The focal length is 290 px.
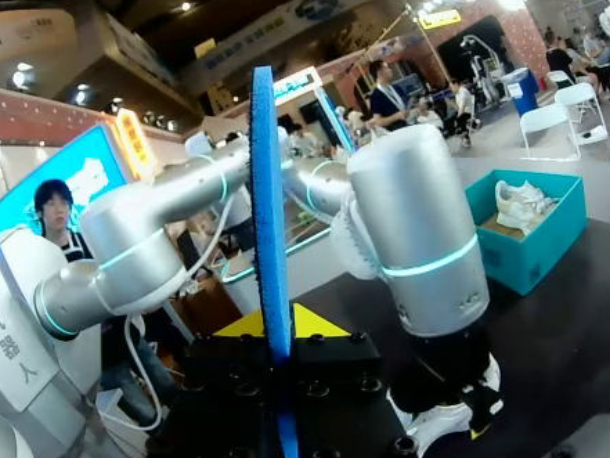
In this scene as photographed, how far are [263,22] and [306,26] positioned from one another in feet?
3.423

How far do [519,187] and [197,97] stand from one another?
24.270 feet

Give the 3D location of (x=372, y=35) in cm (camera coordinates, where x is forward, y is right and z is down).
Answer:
(551.8, 166.7, -439.9)

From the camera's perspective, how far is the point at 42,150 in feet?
7.450

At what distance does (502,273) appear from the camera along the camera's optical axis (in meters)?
0.550

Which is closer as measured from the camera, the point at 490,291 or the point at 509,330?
the point at 509,330

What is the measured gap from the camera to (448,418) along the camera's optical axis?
0.299 metres

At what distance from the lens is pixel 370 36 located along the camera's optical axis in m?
5.574

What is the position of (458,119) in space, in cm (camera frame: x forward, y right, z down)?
(419.3, 264.3, -176.4)

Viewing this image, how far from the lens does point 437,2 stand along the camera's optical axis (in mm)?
4347

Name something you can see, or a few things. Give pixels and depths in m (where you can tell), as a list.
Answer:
- insole (266, 219)
- shoe (450, 414): 0.299 m

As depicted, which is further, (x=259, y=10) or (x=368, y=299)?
(x=259, y=10)

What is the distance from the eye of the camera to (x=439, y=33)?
489.3 cm

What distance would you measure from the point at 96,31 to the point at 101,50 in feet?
1.385

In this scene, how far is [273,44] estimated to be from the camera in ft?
18.922

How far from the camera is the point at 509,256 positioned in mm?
503

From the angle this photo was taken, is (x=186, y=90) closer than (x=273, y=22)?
No

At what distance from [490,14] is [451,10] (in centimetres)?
97.1
